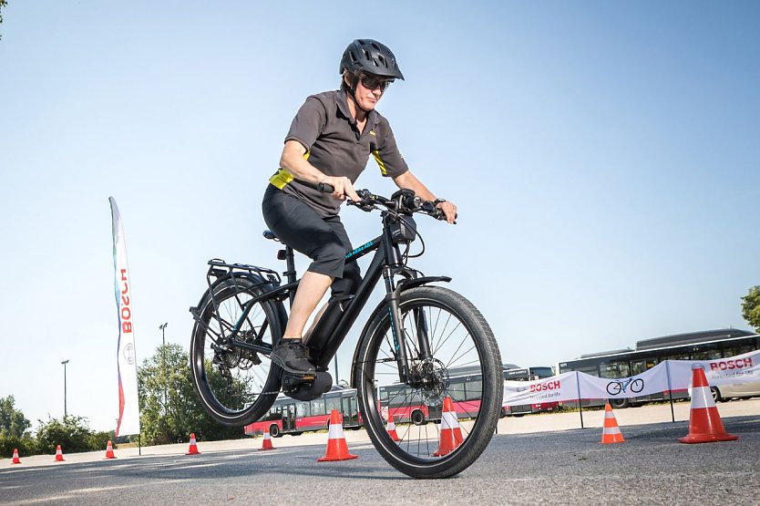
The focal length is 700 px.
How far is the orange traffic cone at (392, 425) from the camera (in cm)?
449.6
